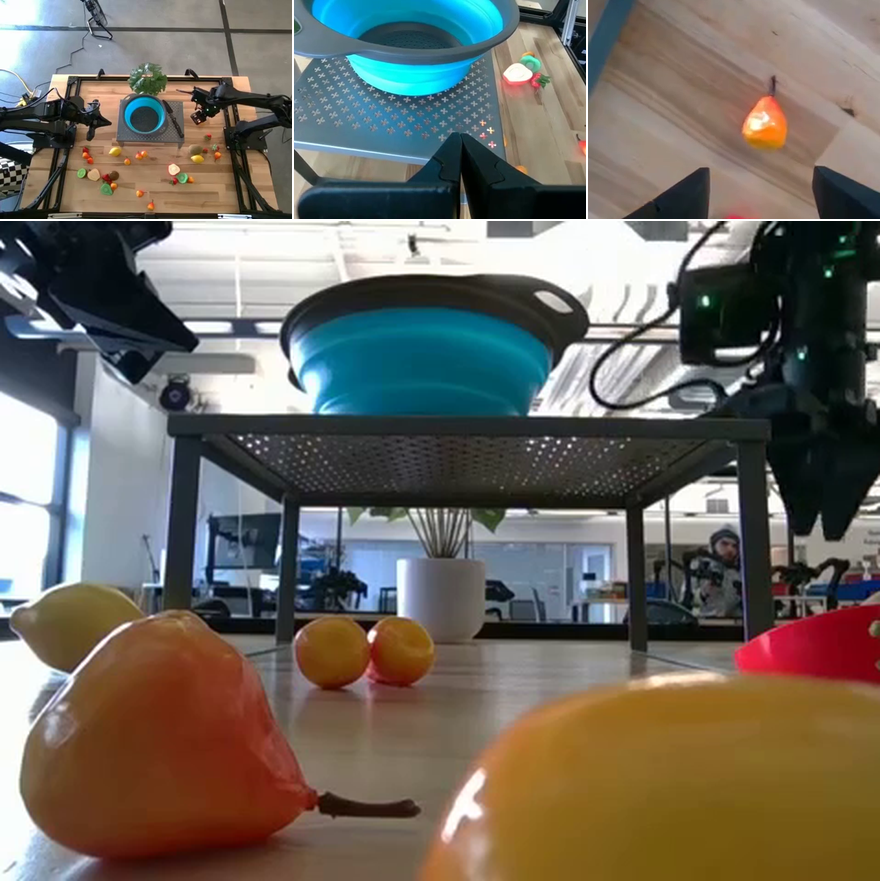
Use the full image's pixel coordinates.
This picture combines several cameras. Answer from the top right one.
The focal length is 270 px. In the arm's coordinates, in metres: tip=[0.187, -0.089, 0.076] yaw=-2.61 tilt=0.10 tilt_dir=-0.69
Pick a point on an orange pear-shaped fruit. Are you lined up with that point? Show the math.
Orange pear-shaped fruit: pixel (765, 124)
Where the gripper would land: (761, 132)
Offset right in the image: about 0.003 m
Offset up in the image: about 0.005 m
Image right, in the arm's axes = (cos(yaw), sin(yaw)) = (cos(-2.61), sin(-2.61)) = (-0.862, -0.507)
Image up, in the arm's axes = (-sin(yaw), cos(yaw)) = (0.507, -0.862)
Move = offset right * image right + offset up * image up = 0.003 * (-0.862, -0.507) + 0.005 * (0.507, -0.862) = (0.000, -0.006) m
Target = tip + move = (0.187, -0.089) + (0.000, -0.006) = (0.187, -0.095) m
Length of the move = sqrt(0.000^2 + (-0.006)^2) = 0.006 m
Lined up (within 0.02 m)? 0.006 < 0.02, so yes
